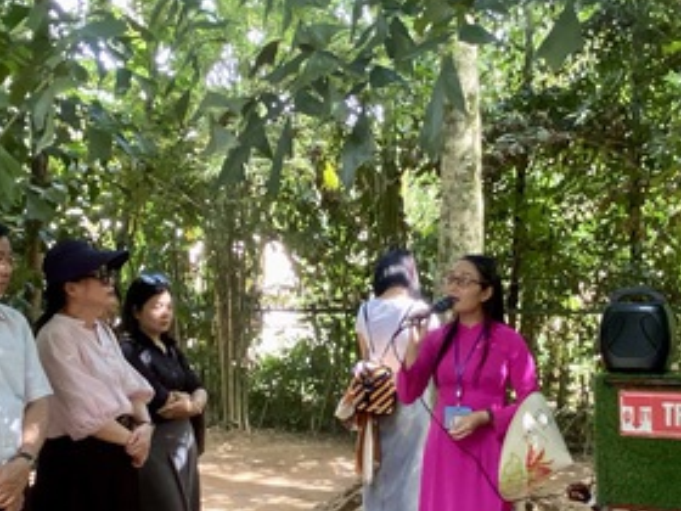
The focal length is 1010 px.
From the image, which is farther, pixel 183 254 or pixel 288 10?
pixel 183 254

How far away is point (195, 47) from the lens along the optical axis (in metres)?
2.14

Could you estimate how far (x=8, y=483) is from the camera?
9.16 feet

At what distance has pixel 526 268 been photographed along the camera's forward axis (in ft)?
29.8

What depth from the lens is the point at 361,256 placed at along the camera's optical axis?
9.85 metres

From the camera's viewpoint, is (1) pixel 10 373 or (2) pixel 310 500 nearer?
(1) pixel 10 373

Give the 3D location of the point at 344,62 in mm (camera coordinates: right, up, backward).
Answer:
(7, 330, -1764)

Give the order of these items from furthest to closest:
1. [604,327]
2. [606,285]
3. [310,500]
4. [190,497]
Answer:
[606,285] → [310,500] → [190,497] → [604,327]

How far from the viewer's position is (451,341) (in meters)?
3.69

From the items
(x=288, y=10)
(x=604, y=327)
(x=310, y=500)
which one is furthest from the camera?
(x=310, y=500)

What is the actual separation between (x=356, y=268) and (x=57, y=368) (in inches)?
261

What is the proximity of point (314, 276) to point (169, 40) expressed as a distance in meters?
8.01

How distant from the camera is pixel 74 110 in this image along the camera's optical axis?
293 cm

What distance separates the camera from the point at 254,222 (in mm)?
10106

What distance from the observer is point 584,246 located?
29.3 feet

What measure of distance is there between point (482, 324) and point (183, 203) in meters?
2.90

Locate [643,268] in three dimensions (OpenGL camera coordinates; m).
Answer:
(2.59, -0.12, -8.62)

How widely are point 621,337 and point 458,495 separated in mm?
800

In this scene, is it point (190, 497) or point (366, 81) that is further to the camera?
point (190, 497)

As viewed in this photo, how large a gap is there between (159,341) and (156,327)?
0.31 feet

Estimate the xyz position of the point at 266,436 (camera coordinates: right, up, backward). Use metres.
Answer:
(-0.72, -1.78, -9.86)

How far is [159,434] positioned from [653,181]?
5.31 meters

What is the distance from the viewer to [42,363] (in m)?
3.35
